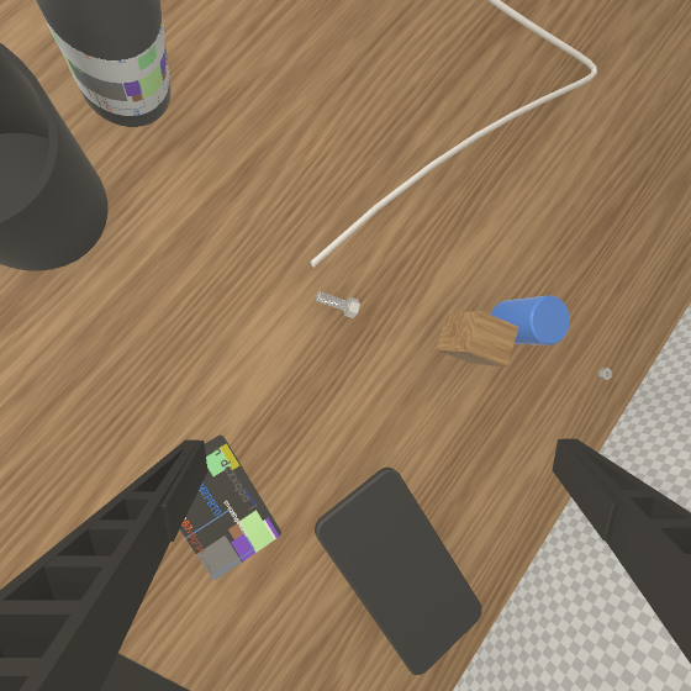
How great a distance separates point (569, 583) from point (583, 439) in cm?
30.2

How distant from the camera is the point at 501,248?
1.195ft

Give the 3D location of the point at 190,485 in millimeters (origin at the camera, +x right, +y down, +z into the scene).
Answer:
(-44, 40, 122)

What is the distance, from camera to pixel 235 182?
294 millimetres

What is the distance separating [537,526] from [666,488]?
0.31m

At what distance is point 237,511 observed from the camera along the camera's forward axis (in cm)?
29.9

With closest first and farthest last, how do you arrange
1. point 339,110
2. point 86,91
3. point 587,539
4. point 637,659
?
point 86,91, point 339,110, point 637,659, point 587,539

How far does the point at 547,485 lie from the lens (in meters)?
0.39

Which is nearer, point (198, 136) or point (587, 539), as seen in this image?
point (198, 136)

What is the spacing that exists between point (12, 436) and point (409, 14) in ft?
1.32

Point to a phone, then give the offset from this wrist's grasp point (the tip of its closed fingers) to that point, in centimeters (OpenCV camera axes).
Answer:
(399, 569), offset (3.0, 13.7, 19.6)

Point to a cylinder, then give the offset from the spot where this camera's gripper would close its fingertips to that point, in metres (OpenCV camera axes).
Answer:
(536, 318), offset (0.129, -0.054, 0.181)

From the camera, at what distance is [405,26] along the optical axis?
33.1 cm

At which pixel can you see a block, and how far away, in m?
[478,338], 0.307 m

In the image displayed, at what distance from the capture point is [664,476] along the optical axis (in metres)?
0.57

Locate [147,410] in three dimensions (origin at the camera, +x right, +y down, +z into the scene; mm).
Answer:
(-128, 42, 280)

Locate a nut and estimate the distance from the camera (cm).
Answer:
(605,375), 40.4 cm

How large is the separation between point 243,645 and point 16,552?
0.522ft

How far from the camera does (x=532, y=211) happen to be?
1.225ft

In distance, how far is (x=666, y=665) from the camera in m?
0.45

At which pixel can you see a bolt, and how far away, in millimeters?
[339,304], 310 millimeters

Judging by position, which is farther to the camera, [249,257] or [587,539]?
[587,539]

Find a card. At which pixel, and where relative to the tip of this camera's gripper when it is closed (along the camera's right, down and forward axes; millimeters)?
(227, 513), offset (-92, 81, 162)
